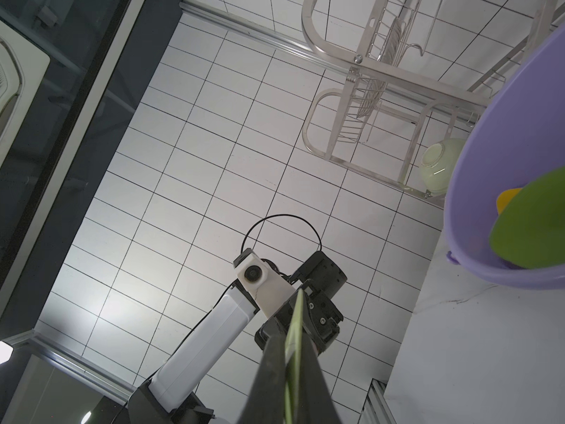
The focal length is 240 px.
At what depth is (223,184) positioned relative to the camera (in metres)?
0.719

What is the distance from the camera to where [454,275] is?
47.4 cm

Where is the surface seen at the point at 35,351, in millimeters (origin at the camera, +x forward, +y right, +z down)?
(690, -696, 368)

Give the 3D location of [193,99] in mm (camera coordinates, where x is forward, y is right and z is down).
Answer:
(759, -280, -330)

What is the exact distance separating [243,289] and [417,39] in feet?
2.102

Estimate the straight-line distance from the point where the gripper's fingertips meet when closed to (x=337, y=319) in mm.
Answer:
199

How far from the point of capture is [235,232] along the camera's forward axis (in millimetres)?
699

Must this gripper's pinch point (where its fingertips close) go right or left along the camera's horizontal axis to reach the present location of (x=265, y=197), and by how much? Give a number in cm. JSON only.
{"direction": "left", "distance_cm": 5.3}

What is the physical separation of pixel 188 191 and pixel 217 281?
0.265 meters

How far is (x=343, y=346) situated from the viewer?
631 millimetres

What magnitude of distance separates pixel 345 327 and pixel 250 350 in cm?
26.7

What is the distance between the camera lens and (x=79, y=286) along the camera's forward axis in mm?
727

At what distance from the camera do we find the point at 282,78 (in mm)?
739

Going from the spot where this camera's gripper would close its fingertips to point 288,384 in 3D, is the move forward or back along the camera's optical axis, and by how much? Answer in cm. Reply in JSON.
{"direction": "back", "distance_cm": 1.9}

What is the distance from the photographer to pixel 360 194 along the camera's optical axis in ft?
2.209

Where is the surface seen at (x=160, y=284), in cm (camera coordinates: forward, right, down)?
(70.4, -35.5, 19.7)

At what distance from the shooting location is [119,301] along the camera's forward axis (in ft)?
2.327

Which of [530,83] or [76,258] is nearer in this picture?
[530,83]

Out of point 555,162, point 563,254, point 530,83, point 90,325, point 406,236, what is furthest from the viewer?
point 90,325

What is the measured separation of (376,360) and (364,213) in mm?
366

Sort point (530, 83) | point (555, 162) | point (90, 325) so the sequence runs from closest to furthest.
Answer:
point (530, 83), point (555, 162), point (90, 325)

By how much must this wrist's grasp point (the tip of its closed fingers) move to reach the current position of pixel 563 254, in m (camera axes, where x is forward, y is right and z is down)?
(0.048, 0.173, -0.026)

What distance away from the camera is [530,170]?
0.250 m

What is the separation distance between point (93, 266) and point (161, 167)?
34.3cm

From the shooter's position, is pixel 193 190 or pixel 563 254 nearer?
pixel 563 254

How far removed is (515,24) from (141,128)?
942 mm

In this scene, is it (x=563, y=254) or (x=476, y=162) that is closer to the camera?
(x=563, y=254)
